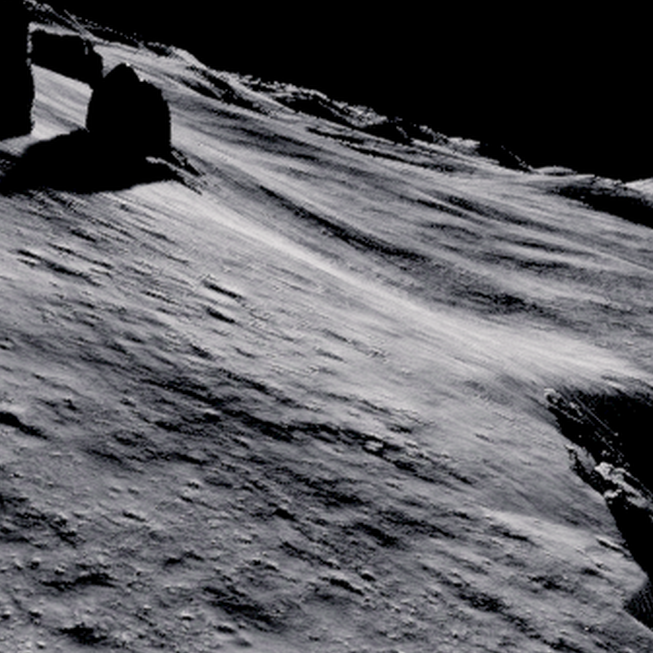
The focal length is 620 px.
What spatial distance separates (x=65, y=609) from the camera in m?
7.83

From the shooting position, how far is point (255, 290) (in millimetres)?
24983

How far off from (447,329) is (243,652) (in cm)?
3207

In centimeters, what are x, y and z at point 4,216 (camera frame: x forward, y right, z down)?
(2200, -1142, -378)

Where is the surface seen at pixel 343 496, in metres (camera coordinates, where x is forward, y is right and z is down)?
(13.05, 0.35, 3.70)

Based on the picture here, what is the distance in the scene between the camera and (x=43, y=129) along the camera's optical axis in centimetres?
4147

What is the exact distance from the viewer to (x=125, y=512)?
10.1 m

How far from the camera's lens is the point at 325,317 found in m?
25.3

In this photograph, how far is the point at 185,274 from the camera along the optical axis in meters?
23.1

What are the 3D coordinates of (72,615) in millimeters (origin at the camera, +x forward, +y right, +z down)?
(7795, -3481, 3958)

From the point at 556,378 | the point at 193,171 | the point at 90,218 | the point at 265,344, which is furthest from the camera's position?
the point at 193,171

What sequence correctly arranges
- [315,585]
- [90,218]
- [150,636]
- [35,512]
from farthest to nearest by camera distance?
1. [90,218]
2. [315,585]
3. [35,512]
4. [150,636]

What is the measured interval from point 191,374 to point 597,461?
16.3 m

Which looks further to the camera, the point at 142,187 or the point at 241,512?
the point at 142,187

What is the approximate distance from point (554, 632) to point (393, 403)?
28.6 feet

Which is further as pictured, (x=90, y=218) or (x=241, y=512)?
(x=90, y=218)

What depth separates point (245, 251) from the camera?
32370mm

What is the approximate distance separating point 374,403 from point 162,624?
1097 cm

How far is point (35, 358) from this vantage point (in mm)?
13648

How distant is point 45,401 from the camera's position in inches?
481

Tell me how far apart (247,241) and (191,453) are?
25.4 metres

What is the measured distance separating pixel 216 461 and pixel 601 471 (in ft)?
46.4

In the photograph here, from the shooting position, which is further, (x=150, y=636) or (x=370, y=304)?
(x=370, y=304)
